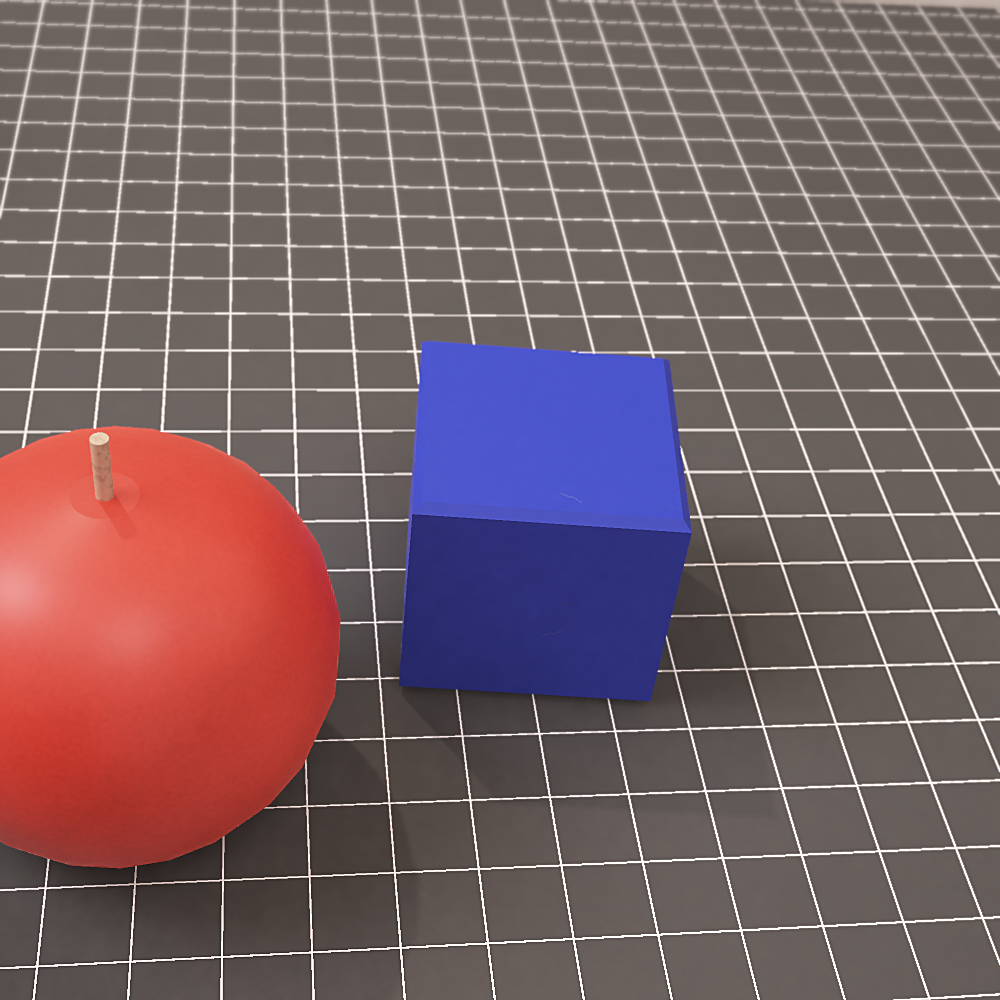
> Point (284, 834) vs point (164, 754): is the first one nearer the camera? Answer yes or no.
no
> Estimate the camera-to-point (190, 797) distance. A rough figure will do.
The distance from the camera to point (190, 797) is 0.21 m.
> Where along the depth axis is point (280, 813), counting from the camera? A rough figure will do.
Point (280, 813) lies at roughly 0.25 m from the camera.
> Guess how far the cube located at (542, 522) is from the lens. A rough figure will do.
From where the picture was taken, the cube located at (542, 522) is about 0.25 m away.
